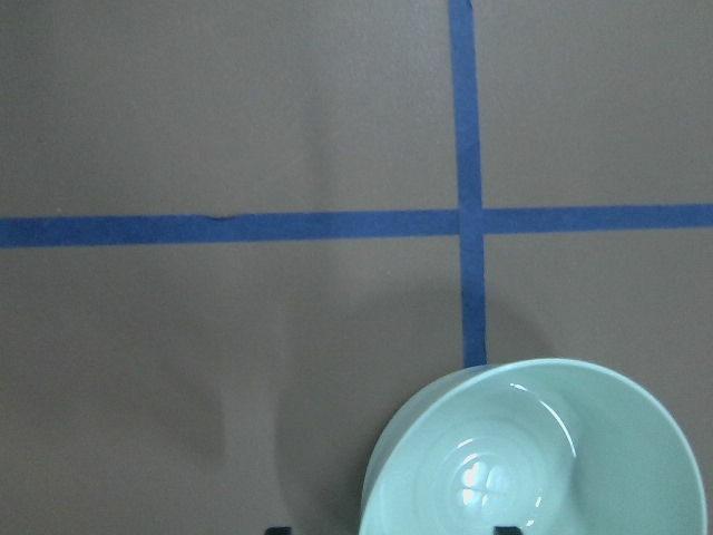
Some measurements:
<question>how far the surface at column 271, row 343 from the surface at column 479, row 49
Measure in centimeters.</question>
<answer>13.8 cm.</answer>
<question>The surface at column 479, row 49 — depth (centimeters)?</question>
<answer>20.1 cm.</answer>
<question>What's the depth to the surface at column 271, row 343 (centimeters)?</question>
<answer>19.0 cm.</answer>
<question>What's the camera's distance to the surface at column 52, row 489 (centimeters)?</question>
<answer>17.9 cm.</answer>
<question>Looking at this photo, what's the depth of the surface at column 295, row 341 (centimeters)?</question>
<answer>19.2 cm.</answer>
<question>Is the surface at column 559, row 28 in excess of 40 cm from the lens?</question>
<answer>No.</answer>
